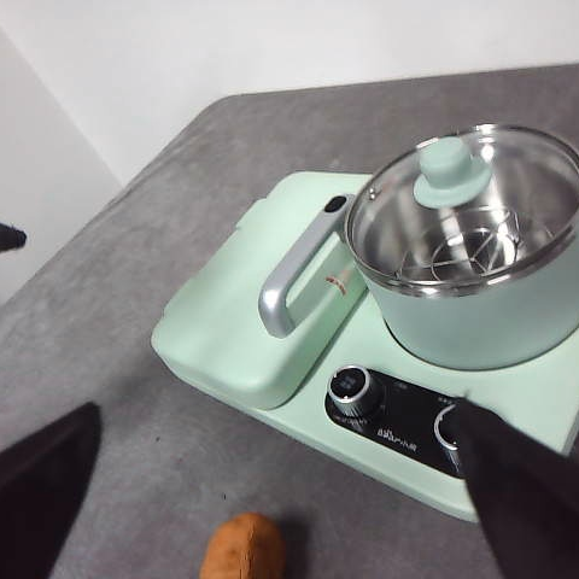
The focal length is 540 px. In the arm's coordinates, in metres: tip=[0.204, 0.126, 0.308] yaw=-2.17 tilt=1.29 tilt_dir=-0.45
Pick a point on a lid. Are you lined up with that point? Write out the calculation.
Lid: at (473, 217)
Going straight down, the gripper lands: below the picture
Error right in the picture ≈ 0.074 m
Error up in the picture ≈ 0.235 m
Picture right, in the arm's axes = (cos(yaw), sin(yaw)) = (cos(-2.17), sin(-2.17)) = (-0.564, -0.826)
Picture up, in the arm's axes = (-sin(yaw), cos(yaw)) = (0.826, -0.564)
Move = error right * picture right + error up * picture up = 0.074 * (-0.564, -0.826) + 0.235 * (0.826, -0.564) = (0.152, -0.194) m
Goal = tip + move = (0.204, 0.126) + (0.152, -0.194) = (0.356, -0.068) m
Length of the move = sqrt(0.152^2 + (-0.194)^2) = 0.246 m
Lined up (within 0.02 m)? 0.246 >= 0.02, so no
